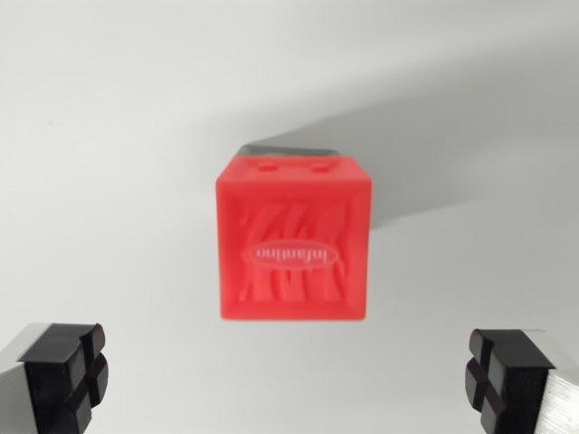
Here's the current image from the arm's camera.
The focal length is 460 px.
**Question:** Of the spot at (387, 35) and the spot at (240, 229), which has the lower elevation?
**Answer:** The one that's lower is the spot at (387, 35).

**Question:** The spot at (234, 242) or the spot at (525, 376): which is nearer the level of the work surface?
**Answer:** The one that's lower is the spot at (234, 242).

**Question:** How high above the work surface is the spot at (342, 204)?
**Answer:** Relative to the work surface, the height of the spot at (342, 204) is 0.106 m.

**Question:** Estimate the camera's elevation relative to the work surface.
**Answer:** The camera is 0.263 m above the work surface.

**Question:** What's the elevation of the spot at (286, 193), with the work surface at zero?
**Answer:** The spot at (286, 193) is 0.106 m above the work surface.

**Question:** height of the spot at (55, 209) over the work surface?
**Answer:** Measured up from the work surface, the spot at (55, 209) is at 0.000 m.

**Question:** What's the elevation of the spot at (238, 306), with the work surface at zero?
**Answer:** Measured up from the work surface, the spot at (238, 306) is at 0.108 m.

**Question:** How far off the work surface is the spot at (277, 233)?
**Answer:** Measured up from the work surface, the spot at (277, 233) is at 0.107 m.

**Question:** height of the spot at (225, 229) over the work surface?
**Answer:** The spot at (225, 229) is 0.107 m above the work surface.

